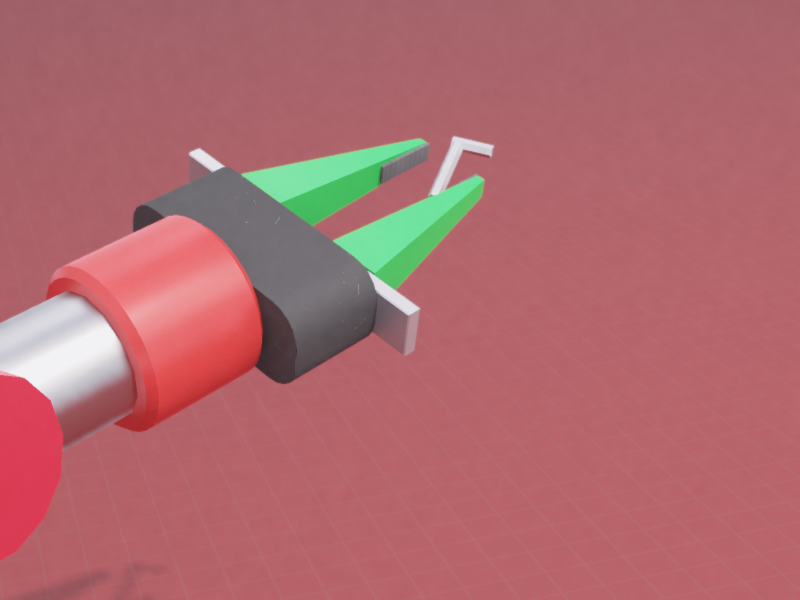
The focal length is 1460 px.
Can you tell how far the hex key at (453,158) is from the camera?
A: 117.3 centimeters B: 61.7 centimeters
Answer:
B
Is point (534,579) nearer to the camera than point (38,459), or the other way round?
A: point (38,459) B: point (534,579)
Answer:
A
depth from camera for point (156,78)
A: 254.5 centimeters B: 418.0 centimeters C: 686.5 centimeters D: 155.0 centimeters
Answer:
A
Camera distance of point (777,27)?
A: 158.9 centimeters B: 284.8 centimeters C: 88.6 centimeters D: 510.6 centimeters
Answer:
B
